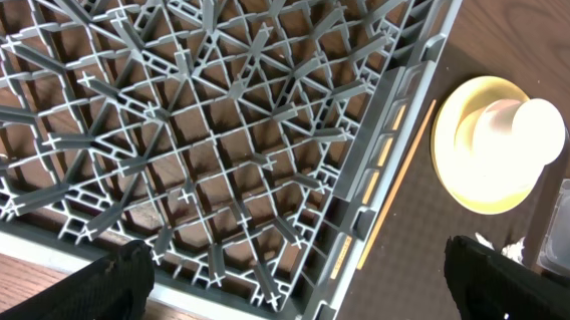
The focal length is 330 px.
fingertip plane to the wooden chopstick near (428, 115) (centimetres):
33
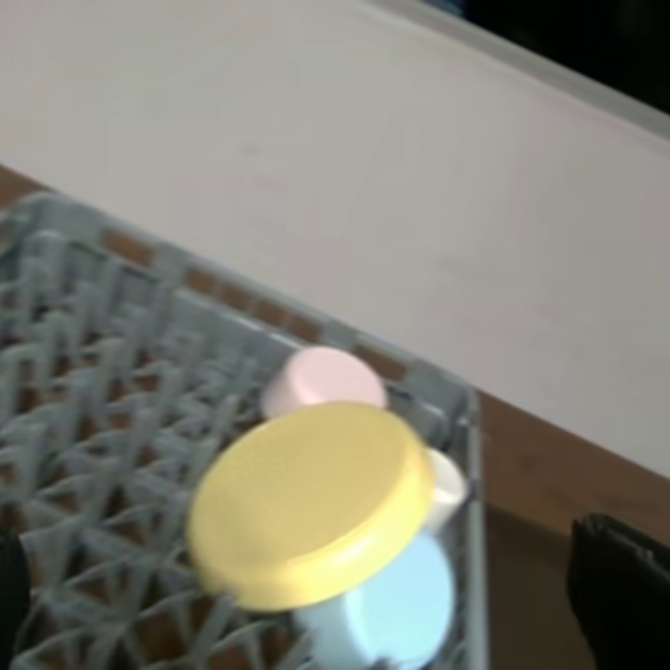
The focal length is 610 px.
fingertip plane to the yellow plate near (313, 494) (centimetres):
24
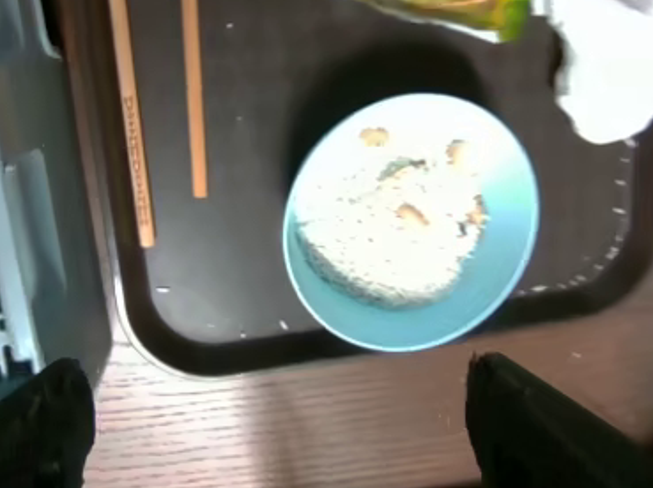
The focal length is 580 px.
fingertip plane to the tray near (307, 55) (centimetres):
20
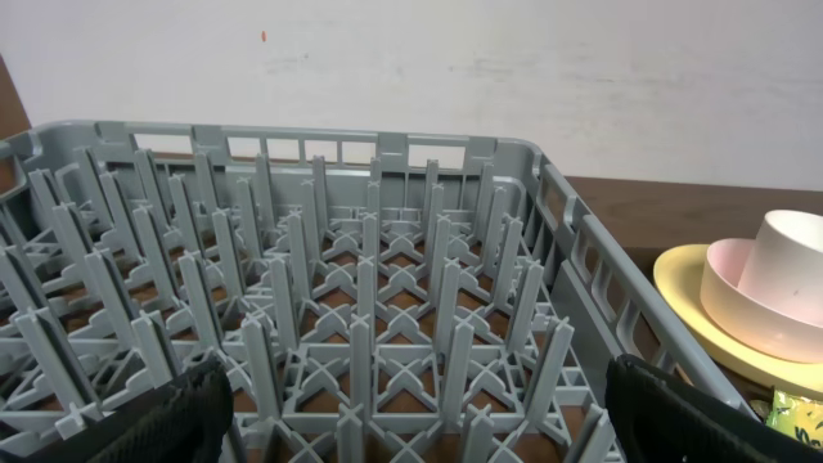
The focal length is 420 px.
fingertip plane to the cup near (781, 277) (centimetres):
19
